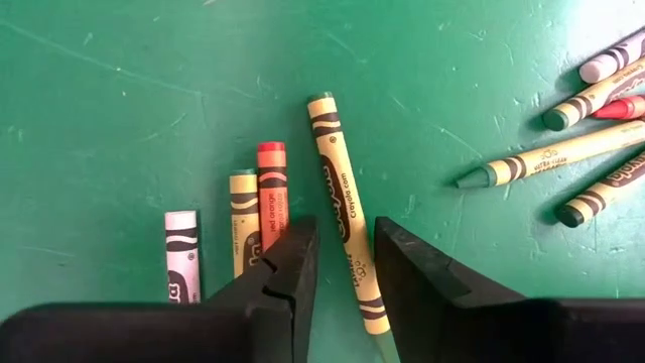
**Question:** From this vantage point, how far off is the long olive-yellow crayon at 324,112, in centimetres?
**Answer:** 9.9 cm

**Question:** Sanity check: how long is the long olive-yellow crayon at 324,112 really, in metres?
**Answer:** 0.076 m

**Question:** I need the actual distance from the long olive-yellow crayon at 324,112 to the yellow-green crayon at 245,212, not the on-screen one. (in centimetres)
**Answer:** 3.7 cm

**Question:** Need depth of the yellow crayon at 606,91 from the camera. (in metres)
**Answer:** 0.115 m

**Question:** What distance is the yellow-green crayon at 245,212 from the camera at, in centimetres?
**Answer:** 9.1 cm

